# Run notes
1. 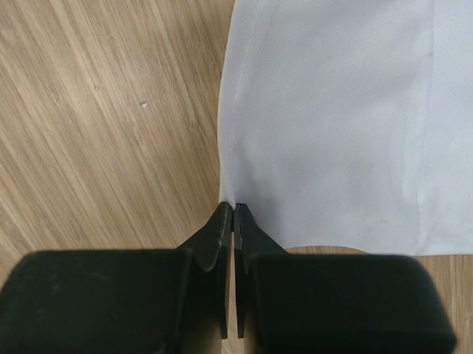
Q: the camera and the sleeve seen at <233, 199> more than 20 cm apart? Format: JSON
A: {"value": false}
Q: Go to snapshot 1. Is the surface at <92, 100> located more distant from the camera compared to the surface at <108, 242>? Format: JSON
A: {"value": false}
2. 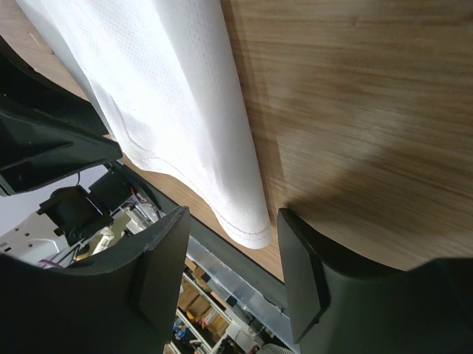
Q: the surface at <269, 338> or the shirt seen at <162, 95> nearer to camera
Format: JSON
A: {"value": "shirt seen at <162, 95>"}
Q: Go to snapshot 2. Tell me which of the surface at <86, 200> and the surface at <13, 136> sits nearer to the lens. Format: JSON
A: {"value": "surface at <13, 136>"}
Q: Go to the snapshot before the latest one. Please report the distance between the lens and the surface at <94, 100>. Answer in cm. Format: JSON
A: {"value_cm": 12.6}
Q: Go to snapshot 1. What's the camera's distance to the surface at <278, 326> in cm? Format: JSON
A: {"value_cm": 3.0}
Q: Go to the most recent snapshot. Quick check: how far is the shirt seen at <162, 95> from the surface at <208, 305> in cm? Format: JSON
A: {"value_cm": 393.2}
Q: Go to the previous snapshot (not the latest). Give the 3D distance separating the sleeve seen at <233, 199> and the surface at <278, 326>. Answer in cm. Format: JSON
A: {"value_cm": 11.9}
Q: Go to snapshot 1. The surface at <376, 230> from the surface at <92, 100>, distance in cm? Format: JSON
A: {"value_cm": 16.5}
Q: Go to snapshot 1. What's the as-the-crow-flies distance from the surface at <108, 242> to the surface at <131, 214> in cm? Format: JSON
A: {"value_cm": 2.1}
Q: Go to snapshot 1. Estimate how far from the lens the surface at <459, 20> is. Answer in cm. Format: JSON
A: {"value_cm": 13.3}
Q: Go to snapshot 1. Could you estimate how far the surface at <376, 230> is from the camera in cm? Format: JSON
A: {"value_cm": 16.9}
